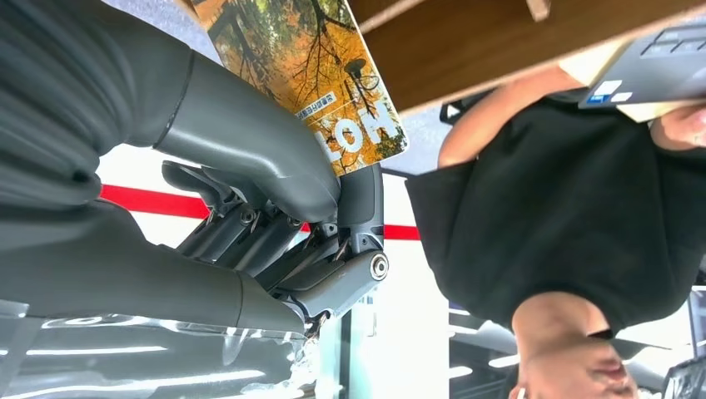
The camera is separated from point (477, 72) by 0.11 m.
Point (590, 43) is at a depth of 0.10 m.
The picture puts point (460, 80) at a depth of 0.11 m.
